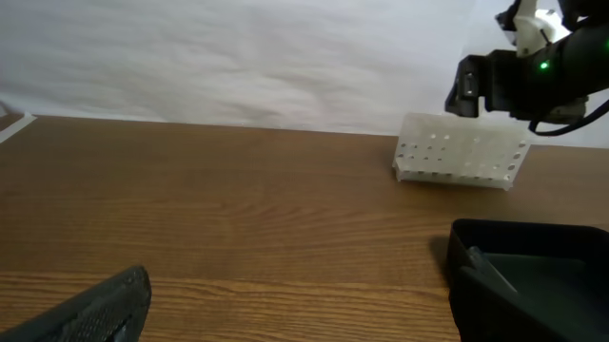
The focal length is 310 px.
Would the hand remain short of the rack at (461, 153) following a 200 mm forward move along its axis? yes
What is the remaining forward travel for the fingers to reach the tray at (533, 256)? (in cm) Around 20.7 cm forward.
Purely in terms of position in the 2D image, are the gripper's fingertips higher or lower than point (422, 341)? The gripper's fingertips are higher in the 2D image.
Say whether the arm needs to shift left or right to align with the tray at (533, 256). Hmm, right.
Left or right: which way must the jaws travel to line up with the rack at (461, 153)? It's right for the rack at (461, 153).
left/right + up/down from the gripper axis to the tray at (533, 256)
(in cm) The gripper should go 26.4 cm right and 16.9 cm down.
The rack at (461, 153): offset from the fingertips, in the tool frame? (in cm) In the gripper frame, the offset from the fingertips to the rack at (461, 153) is 23.3 cm right, 10.4 cm down and 35.7 cm forward.
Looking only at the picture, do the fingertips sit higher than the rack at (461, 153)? No.
